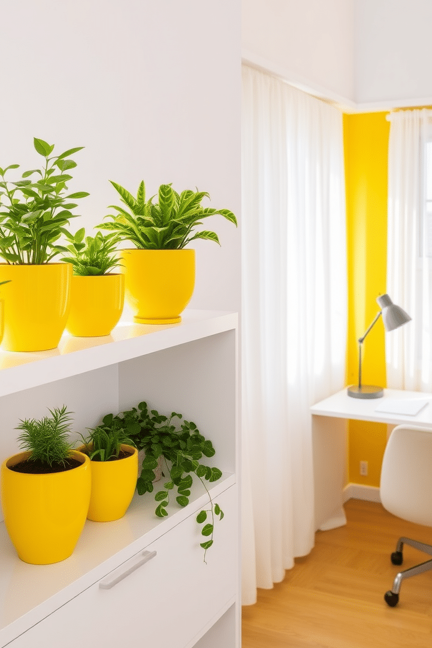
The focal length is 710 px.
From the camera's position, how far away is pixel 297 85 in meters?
3.21

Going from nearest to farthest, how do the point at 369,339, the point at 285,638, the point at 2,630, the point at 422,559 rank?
the point at 2,630, the point at 285,638, the point at 422,559, the point at 369,339

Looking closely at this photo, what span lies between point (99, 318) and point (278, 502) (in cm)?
213

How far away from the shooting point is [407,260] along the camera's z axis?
153 inches

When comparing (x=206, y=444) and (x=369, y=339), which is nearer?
(x=206, y=444)

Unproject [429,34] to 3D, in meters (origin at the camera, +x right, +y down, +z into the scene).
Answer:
(1.14, -1.54, 3.67)

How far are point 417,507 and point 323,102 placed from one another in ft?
6.70

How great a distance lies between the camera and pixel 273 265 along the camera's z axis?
10.1 feet

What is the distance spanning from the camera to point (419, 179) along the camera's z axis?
3.82m

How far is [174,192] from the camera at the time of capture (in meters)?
1.44

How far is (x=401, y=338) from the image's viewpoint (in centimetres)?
395

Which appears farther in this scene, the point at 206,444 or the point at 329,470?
the point at 329,470

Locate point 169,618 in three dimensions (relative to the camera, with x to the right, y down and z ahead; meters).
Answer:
(-0.09, 0.58, 1.41)

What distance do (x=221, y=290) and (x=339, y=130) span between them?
2.16m

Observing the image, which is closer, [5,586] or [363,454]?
[5,586]

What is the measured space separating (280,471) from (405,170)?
181 centimetres

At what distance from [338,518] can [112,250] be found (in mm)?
2904

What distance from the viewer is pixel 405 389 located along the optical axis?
13.0 feet

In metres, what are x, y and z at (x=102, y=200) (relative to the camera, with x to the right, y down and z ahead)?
(-0.25, -0.28, 1.57)

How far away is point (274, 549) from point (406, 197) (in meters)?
2.00

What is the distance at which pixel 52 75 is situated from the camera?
1415 mm

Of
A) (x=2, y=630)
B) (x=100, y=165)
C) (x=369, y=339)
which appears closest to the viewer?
(x=2, y=630)

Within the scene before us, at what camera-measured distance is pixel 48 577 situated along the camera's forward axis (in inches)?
45.4
